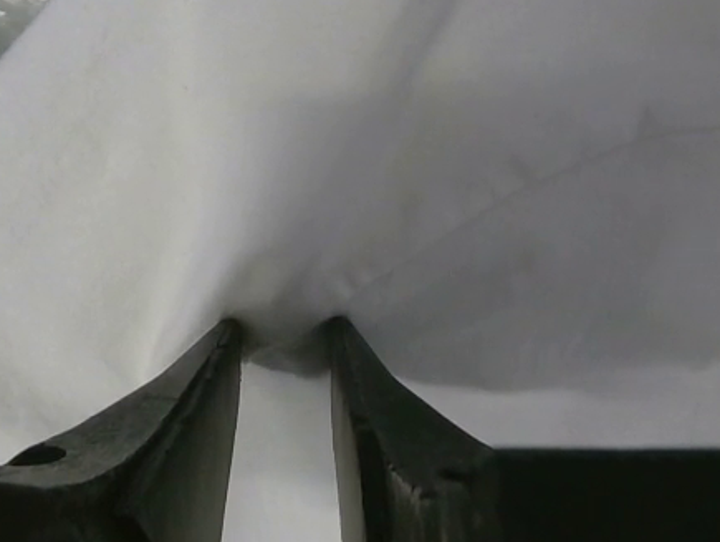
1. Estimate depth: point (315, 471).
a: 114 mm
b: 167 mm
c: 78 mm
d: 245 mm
b
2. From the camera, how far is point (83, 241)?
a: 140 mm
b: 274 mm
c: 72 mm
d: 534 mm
a
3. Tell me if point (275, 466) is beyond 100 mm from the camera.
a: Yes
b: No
a
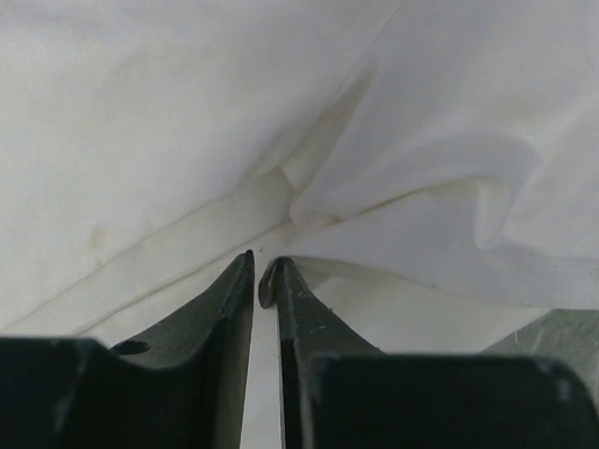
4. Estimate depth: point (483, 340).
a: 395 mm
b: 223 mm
b
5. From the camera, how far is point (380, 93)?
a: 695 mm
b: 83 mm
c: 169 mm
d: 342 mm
c
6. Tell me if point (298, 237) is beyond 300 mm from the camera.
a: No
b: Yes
a
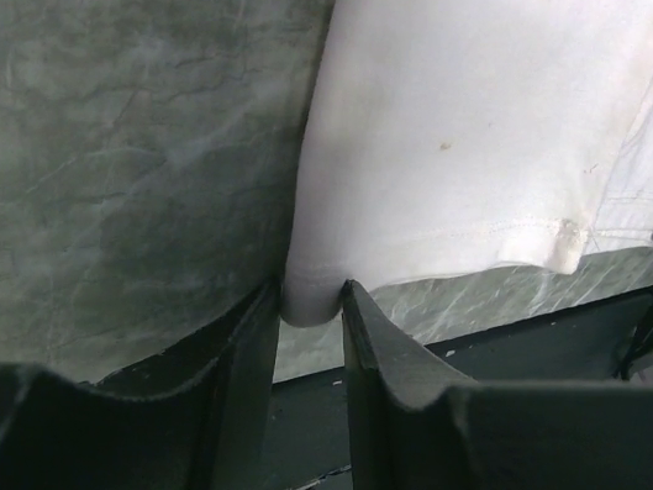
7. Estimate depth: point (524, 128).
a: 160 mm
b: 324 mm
a
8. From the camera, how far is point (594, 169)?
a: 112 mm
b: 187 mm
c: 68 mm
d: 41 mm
b
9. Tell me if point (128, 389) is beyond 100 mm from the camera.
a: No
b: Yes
a
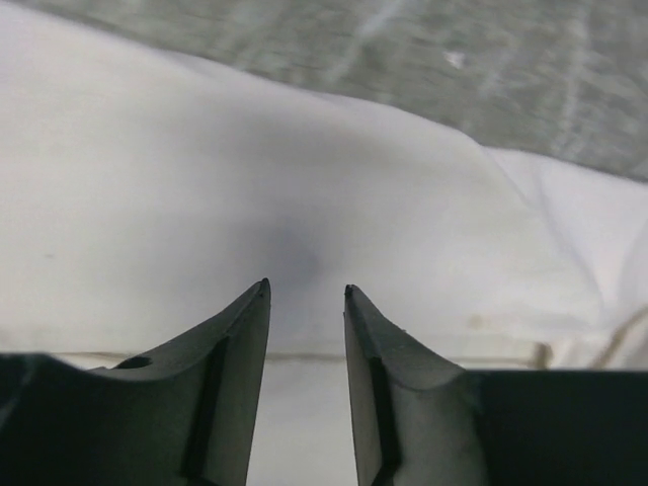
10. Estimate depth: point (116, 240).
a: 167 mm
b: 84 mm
a
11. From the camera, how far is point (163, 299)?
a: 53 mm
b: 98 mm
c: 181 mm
c
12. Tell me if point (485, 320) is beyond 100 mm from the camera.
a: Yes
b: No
a
